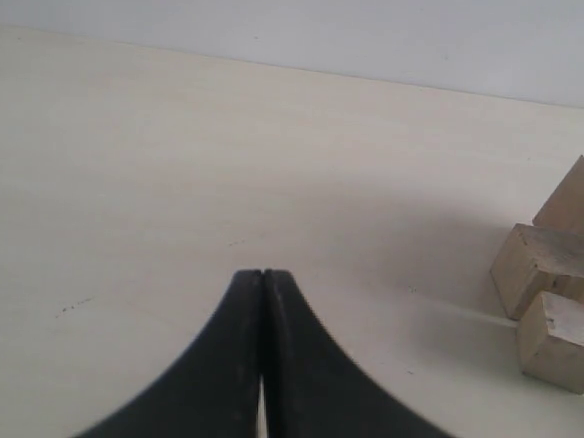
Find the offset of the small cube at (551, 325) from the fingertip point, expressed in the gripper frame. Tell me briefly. Should be 173 millimetres right, 118 millimetres down and 149 millimetres forward.
